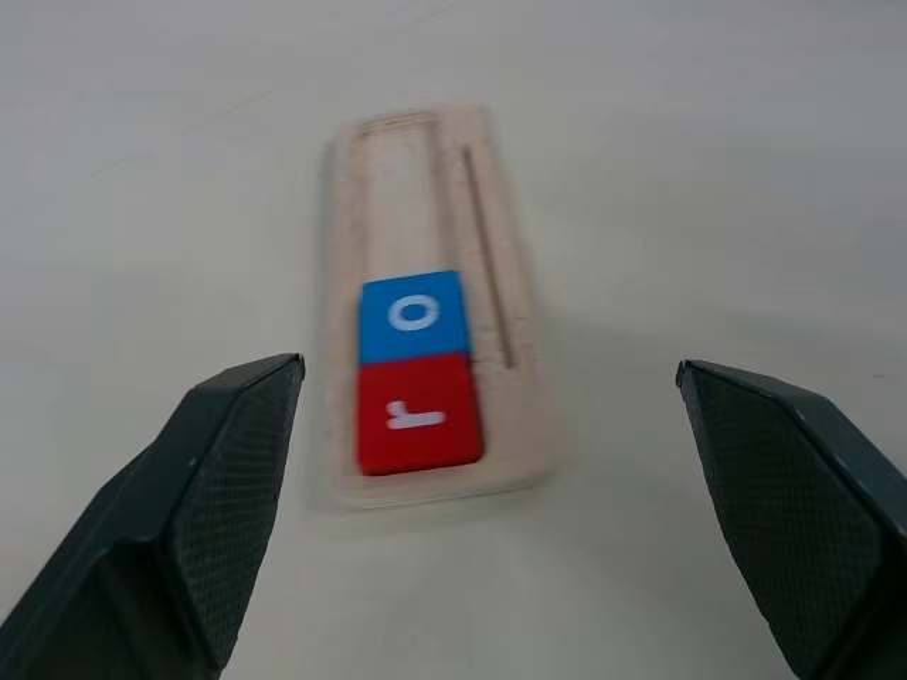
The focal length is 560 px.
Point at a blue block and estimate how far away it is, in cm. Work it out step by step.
Position in the image: (411, 315)
Edges: (360, 323), (465, 310)
Apparent span = √((465 - 360)² + (323 - 310)²) = 106 px
Actual span ≈ 3.0 cm
Depth = focal length · actual span / apparent span = 560 · 3.0 / 106 = 15.8 cm
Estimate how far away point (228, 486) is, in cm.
6.9
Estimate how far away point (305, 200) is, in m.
0.205
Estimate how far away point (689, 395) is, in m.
0.102
